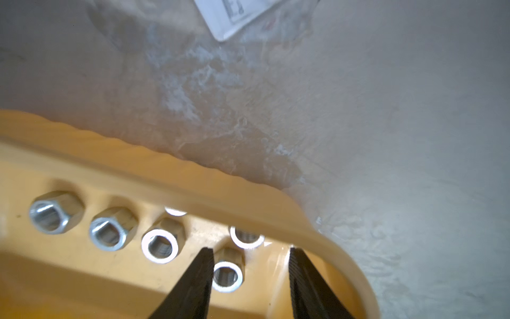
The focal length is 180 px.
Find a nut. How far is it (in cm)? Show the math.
Location: (55, 213)
Endpoints: (47, 193), (66, 231)
Size in the image = sqrt((66 - 47)^2 + (231 - 193)^2) = 42 px
Real size ≈ 2.6 cm
Distance from the camera = focal length * real size / size in the image = 180 * 2.6 / 42 = 11.1 cm
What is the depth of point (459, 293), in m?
0.146
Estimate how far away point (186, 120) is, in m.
0.114
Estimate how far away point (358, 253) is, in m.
0.138
